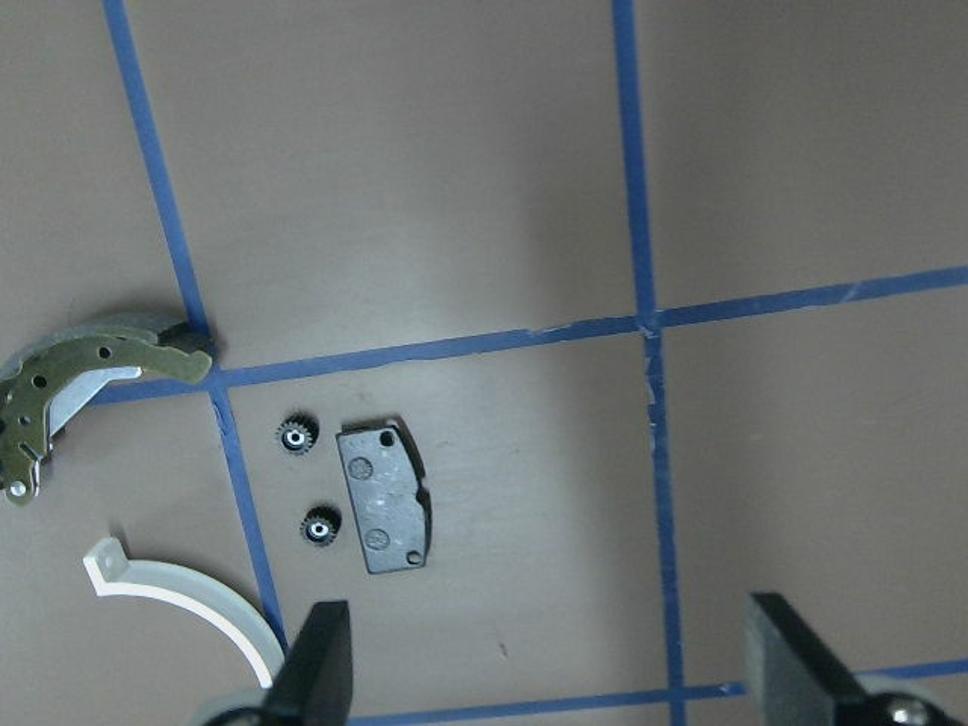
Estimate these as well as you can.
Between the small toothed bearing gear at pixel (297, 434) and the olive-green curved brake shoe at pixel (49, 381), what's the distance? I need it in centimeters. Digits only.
13.2
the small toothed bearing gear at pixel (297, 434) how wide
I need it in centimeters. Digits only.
2.4
